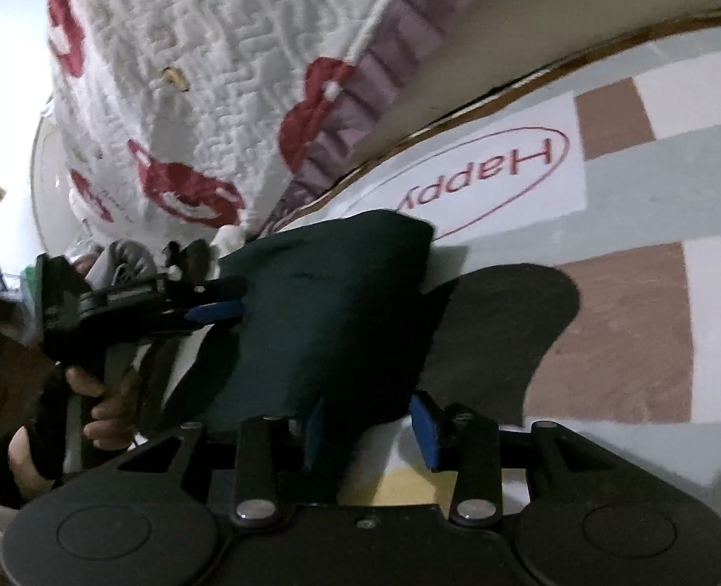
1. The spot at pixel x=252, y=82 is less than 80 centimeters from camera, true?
Yes
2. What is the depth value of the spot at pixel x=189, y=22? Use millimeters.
That's 266 millimeters.
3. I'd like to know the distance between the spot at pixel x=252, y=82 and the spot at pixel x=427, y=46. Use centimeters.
Looks like 18.0 centimeters.
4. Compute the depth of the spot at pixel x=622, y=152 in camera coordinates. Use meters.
Around 0.147 meters.
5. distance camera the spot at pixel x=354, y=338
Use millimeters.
Looks like 178 millimeters.
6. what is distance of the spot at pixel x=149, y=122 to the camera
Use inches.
Estimated at 16.3 inches.
